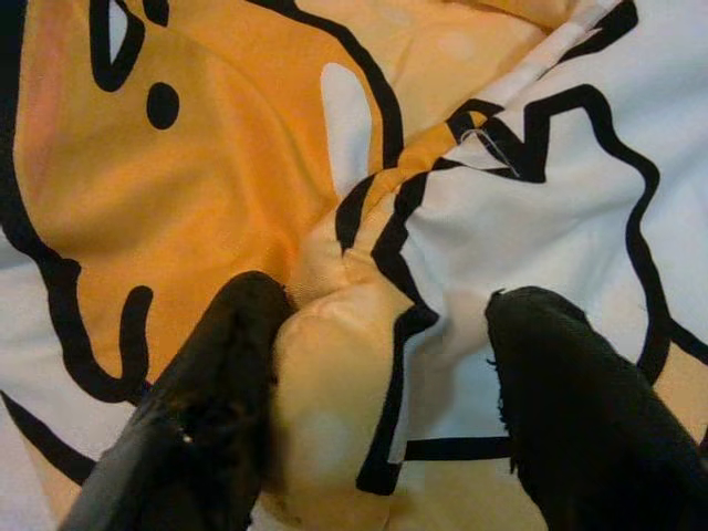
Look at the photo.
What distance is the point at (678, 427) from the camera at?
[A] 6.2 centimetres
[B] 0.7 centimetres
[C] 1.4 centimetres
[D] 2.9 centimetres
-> [A]
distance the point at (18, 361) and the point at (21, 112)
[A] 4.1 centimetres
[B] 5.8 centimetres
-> [B]
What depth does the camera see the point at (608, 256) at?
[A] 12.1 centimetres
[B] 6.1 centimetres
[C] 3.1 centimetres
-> [A]
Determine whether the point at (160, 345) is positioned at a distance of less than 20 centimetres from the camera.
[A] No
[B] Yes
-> [B]
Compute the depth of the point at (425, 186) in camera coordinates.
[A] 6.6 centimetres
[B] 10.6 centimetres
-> [B]
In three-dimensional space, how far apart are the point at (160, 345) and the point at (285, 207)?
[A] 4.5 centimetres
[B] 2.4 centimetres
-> [A]
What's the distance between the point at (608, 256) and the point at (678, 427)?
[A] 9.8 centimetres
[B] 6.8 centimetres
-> [B]
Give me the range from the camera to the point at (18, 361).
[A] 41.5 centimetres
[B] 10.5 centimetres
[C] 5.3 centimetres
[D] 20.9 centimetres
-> [B]
